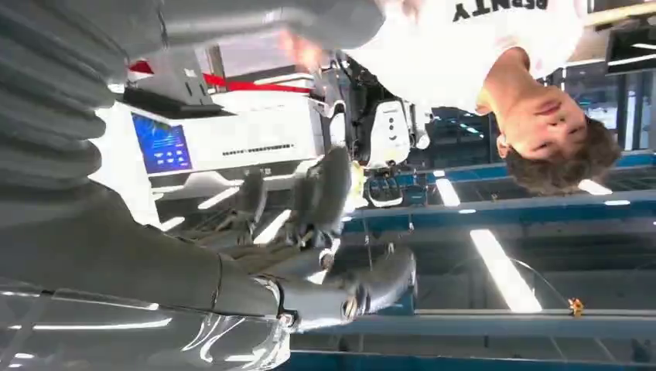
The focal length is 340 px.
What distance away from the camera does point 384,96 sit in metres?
1.990

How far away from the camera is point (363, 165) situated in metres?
2.054

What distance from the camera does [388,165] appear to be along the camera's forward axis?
2.060 meters

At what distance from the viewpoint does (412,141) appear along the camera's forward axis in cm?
213.3

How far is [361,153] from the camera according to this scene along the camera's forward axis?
2.044 metres

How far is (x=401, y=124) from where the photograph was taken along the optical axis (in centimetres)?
199.3
